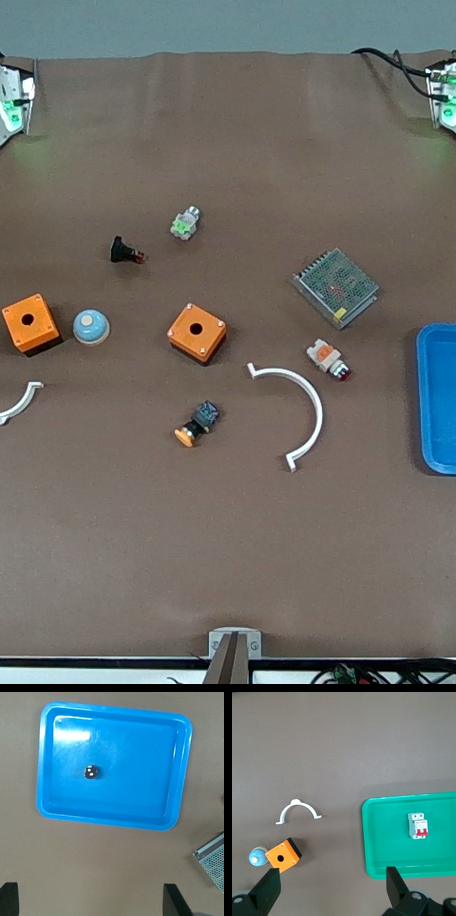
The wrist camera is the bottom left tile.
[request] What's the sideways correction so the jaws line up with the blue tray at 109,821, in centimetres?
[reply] 1.9 centimetres to the right
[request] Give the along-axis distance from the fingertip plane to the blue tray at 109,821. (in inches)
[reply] 16.4 inches
